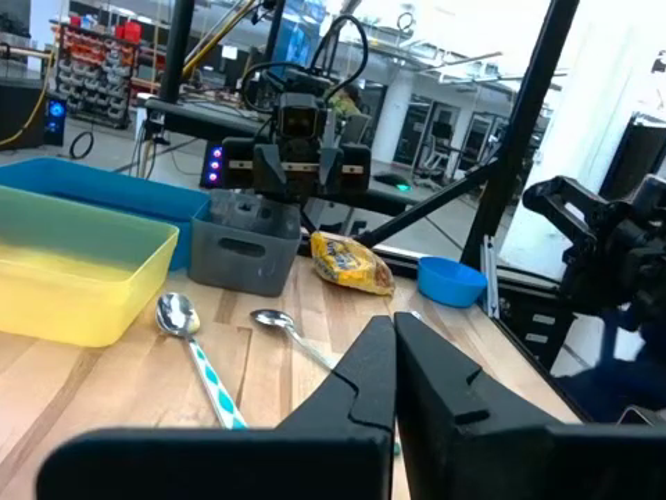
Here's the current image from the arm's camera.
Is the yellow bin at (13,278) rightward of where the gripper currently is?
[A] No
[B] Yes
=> [A]
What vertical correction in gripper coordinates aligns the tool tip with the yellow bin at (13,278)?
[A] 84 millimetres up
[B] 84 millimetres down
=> [B]
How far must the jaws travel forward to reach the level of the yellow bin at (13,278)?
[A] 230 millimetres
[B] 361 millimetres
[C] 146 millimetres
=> [A]
